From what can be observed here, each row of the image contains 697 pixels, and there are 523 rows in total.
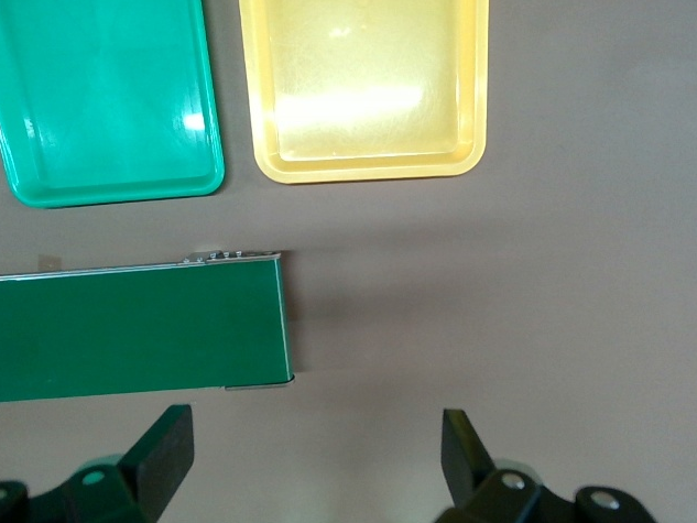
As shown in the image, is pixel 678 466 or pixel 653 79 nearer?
pixel 653 79

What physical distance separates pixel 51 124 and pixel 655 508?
38.86 inches

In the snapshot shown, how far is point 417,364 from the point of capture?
1.899 ft

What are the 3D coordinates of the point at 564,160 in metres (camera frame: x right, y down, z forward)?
(0.264, -0.124, 0.518)

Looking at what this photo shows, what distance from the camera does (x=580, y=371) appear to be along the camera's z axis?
0.584 m

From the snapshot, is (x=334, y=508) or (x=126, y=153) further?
(x=334, y=508)

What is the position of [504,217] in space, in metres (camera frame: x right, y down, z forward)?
(0.196, -0.055, 0.534)

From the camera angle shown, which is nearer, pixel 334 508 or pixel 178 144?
pixel 178 144

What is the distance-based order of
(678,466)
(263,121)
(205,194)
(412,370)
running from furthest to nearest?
1. (678,466)
2. (412,370)
3. (205,194)
4. (263,121)

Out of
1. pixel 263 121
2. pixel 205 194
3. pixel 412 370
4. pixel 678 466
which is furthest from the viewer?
pixel 678 466

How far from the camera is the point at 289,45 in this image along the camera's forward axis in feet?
1.593

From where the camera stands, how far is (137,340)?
0.492 m

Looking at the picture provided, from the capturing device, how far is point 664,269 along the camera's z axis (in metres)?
0.552

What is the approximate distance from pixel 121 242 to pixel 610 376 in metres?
0.679

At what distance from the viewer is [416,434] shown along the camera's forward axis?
0.604 m

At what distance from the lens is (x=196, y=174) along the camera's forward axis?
51.7 cm

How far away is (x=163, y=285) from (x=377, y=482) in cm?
41.6

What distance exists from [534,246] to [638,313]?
0.580 feet

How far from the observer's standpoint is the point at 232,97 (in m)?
0.499

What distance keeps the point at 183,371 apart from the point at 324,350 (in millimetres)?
178

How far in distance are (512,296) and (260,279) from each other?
1.067 feet

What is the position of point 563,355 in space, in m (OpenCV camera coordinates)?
(0.294, 0.128, 0.578)

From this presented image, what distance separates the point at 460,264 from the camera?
0.547 meters
